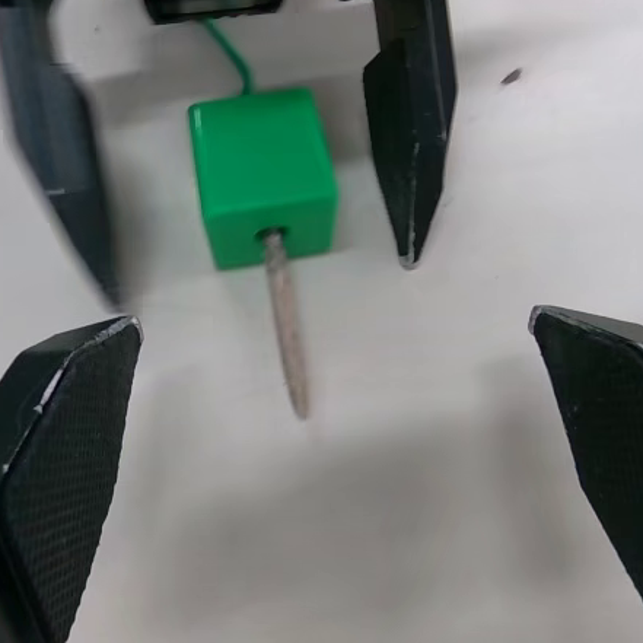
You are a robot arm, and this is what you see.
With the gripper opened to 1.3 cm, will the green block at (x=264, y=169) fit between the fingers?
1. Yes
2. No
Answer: 2
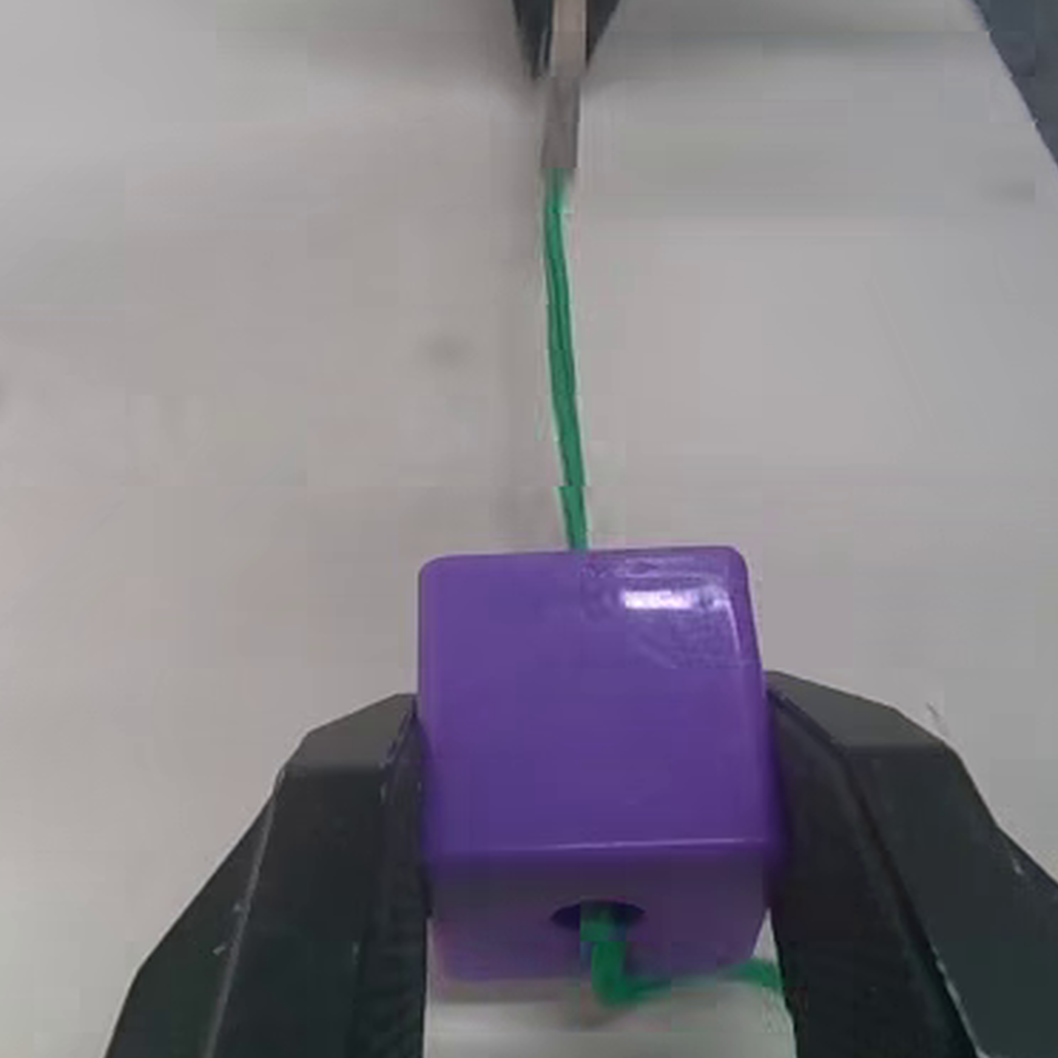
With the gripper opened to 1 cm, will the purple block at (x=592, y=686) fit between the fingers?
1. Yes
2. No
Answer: 2
